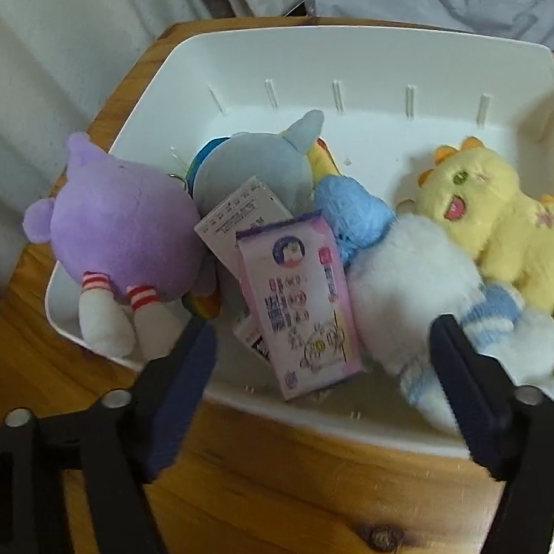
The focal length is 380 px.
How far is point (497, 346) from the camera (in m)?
0.14
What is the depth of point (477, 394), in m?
0.07
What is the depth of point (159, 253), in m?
0.16
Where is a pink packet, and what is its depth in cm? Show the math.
Location: (293, 278)
Opposite edges: (255, 318), (347, 293)
Apparent size = √((347 - 255)² + (318 - 293)²) = 95 px
True size ≈ 4.1 cm
Distance from the camera = focal length · true size / apparent size = 380 · 4.1 / 95 = 16.4 cm
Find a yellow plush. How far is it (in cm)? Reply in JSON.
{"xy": [528, 243], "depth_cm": 16.8}
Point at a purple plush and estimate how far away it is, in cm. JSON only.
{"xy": [122, 220], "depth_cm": 15.3}
